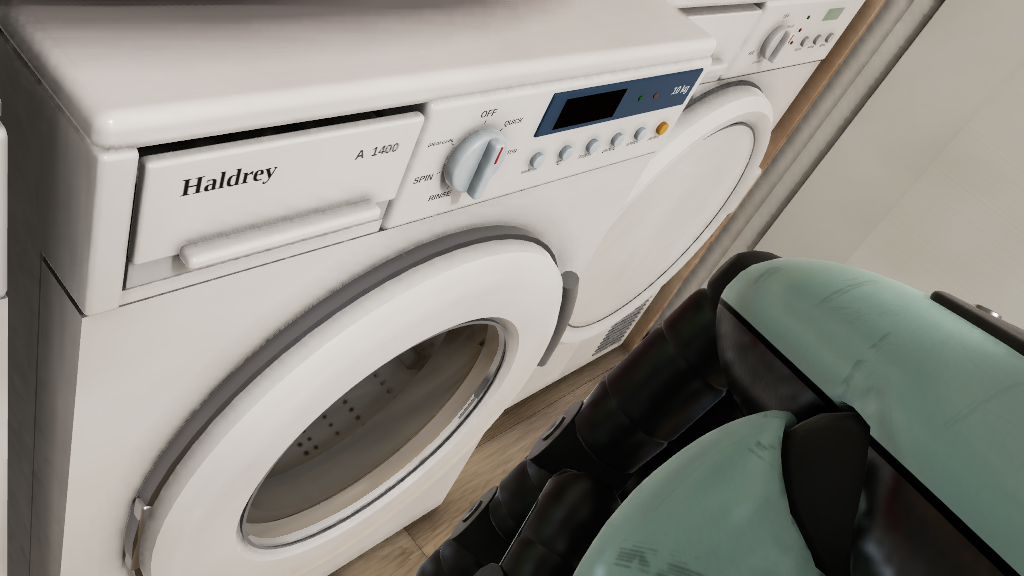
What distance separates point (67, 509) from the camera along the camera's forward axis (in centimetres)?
59.3

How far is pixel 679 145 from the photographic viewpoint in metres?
1.06

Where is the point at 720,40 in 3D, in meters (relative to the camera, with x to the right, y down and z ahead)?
(0.250, -0.297, 1.001)

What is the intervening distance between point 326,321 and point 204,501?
16.8cm

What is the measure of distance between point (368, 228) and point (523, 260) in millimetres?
188

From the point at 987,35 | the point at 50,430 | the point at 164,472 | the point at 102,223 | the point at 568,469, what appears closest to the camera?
the point at 568,469

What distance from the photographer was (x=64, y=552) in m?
0.63

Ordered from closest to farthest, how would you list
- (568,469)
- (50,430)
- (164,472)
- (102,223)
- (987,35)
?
(568,469)
(102,223)
(50,430)
(164,472)
(987,35)

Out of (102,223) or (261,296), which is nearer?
(102,223)

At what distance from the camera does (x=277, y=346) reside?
61.2 cm

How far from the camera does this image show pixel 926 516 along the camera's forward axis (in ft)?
0.21

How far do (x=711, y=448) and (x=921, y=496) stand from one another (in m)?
0.02

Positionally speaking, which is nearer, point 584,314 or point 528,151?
point 528,151

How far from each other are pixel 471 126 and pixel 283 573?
55.5 centimetres

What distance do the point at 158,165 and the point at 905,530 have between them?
16.46 inches

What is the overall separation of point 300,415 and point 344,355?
64 mm

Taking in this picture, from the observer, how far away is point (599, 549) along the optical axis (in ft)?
0.28

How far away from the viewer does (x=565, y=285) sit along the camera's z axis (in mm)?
885

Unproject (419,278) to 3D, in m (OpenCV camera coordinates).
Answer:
(-0.073, -0.007, 0.656)

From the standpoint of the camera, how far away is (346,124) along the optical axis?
0.50 meters

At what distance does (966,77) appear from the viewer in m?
1.22

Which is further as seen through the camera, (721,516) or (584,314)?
(584,314)

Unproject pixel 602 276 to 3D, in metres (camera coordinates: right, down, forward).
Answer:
(0.134, -0.017, 1.240)
